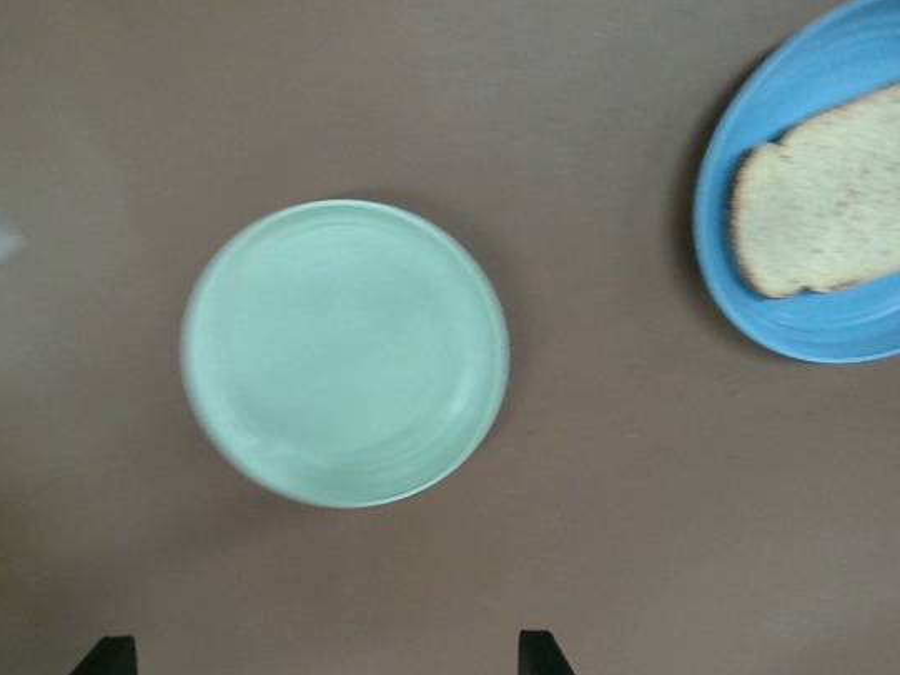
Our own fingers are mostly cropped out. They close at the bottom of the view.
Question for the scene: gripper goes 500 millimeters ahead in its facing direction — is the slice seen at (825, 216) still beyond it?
no
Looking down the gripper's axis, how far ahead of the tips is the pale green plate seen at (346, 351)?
261 millimeters
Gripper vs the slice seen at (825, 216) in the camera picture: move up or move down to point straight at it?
up
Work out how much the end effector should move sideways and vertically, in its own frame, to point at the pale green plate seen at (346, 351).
left 7 millimeters, up 74 millimeters
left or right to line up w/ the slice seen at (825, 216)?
right
